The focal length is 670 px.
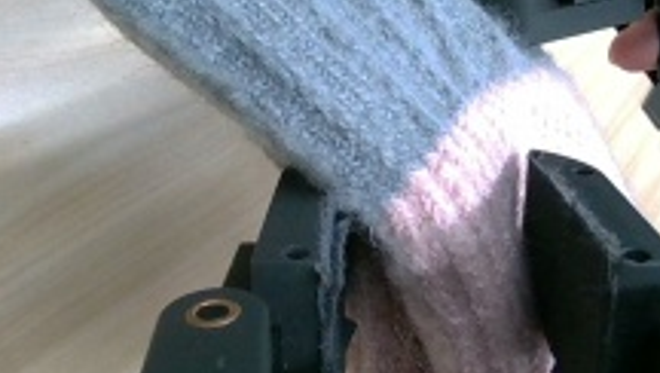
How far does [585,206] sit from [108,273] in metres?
0.151

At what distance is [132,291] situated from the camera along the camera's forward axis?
197 millimetres

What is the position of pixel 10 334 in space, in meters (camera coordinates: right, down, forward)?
(-0.081, 0.038, 0.176)

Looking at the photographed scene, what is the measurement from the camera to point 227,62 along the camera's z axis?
84mm

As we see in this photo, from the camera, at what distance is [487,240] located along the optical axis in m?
0.094

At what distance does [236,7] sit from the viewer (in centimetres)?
8.5

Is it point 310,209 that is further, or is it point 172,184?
point 172,184

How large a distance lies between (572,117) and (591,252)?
56mm

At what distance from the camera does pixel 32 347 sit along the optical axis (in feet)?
0.581

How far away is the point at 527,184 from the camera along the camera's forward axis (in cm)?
9.8

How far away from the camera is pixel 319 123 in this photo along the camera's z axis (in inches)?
3.41

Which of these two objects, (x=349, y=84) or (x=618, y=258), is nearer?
(x=618, y=258)

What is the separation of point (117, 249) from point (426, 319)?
0.435ft

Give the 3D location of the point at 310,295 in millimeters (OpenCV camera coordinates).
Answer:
(-2, 12, 75)

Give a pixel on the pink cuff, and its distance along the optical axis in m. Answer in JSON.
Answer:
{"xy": [450, 243], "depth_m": 0.090}

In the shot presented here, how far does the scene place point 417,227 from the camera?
88 mm

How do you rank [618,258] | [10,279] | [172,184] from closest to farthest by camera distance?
1. [618,258]
2. [10,279]
3. [172,184]

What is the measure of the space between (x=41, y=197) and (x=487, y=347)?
14.6 centimetres
